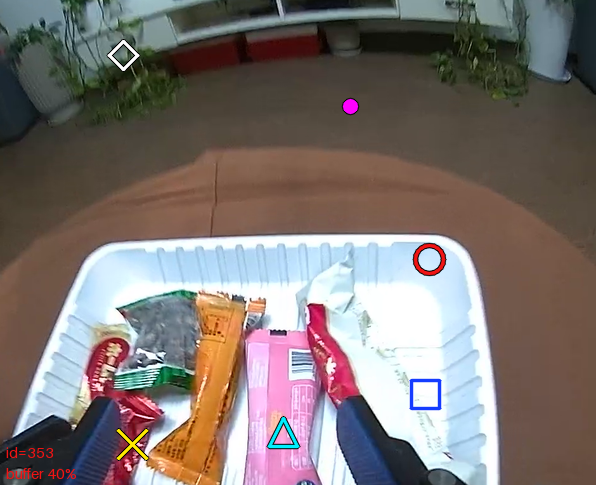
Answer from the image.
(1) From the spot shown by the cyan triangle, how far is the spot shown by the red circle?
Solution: Approx. 14.6 cm
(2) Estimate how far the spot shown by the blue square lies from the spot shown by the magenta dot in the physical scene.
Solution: Approx. 137.5 cm
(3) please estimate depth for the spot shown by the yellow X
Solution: Approx. 18.9 cm
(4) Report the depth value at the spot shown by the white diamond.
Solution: Approx. 165.4 cm
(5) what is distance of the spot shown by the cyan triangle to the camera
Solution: Approx. 18.0 cm
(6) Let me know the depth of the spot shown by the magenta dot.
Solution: Approx. 143.2 cm
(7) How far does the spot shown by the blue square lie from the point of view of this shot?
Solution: Approx. 20.7 cm
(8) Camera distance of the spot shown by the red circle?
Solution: Approx. 25.1 cm
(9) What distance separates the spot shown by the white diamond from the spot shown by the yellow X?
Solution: Approx. 196.5 cm
